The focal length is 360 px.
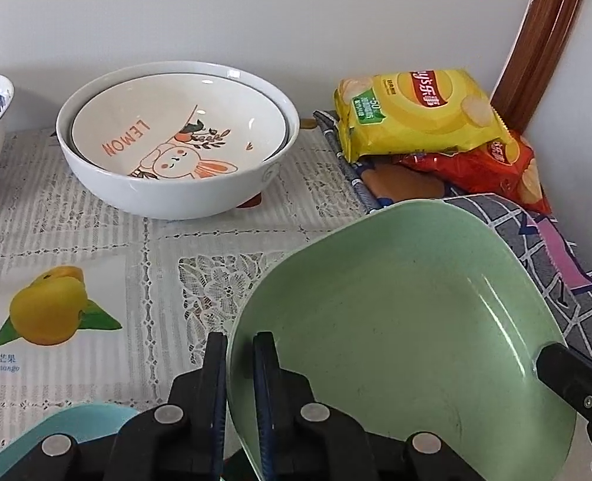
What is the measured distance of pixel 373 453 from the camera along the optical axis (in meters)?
0.065

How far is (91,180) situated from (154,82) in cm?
15.5

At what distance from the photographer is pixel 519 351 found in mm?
151

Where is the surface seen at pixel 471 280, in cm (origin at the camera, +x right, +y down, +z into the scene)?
(9.0, 1.9, 16.9)

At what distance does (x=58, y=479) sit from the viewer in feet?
0.152

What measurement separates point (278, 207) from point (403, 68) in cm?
29.4

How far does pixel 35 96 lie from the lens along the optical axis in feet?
0.964

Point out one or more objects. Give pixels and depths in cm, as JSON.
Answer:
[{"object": "green plate", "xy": [409, 337], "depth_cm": 14.9}]

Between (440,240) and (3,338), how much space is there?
0.859 ft

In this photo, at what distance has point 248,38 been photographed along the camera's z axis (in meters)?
0.350

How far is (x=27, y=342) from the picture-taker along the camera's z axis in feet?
0.577

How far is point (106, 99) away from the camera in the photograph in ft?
0.924

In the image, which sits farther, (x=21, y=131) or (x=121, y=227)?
(x=21, y=131)

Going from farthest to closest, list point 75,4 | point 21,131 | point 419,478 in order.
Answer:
1. point 21,131
2. point 75,4
3. point 419,478

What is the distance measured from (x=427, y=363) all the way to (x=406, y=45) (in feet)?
1.383

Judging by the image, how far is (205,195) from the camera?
229mm

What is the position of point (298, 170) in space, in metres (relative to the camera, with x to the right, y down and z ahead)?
(0.004, -0.069, 0.353)

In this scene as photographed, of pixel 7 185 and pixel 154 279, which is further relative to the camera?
pixel 7 185
